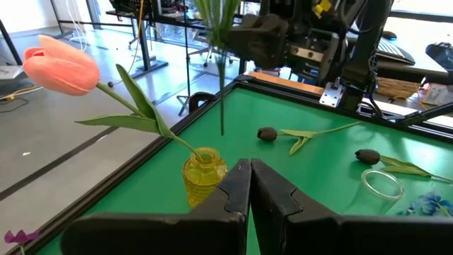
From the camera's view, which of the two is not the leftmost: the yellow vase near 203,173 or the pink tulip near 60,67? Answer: the yellow vase
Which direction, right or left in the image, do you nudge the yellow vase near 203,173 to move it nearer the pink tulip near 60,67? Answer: left
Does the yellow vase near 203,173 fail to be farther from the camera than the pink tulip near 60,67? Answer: no
